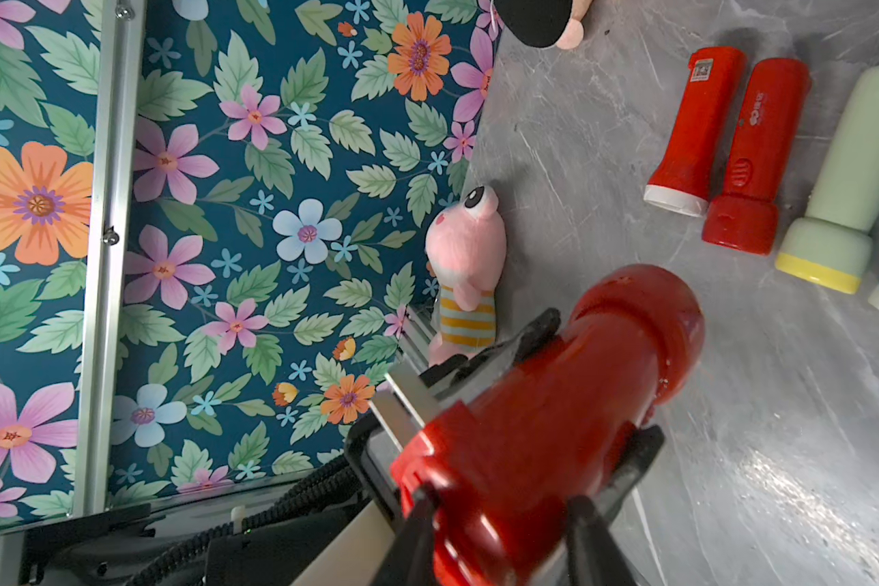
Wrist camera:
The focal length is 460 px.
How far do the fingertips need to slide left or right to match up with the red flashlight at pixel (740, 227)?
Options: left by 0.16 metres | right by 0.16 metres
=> right by 0.16 metres
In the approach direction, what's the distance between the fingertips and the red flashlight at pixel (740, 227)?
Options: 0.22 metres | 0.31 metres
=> 0.22 metres
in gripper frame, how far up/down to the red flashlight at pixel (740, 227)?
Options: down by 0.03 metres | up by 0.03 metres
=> down by 0.03 metres
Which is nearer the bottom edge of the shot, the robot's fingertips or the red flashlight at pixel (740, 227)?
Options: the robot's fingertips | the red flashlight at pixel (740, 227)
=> the robot's fingertips
